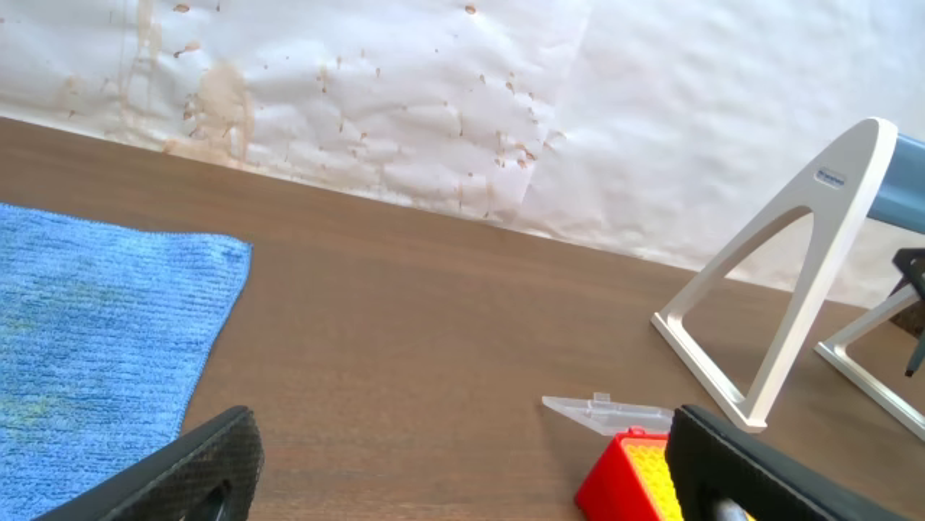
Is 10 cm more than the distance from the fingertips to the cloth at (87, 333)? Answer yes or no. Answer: no
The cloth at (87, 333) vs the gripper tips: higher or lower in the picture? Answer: higher
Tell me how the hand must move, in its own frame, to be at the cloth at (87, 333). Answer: 24.4 cm left, 9.8 cm down and 15.8 cm forward
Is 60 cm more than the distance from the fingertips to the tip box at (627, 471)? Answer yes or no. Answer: yes
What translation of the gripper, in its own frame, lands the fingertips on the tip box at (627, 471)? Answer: 9.8 cm right, 16.6 cm down and 13.3 cm forward
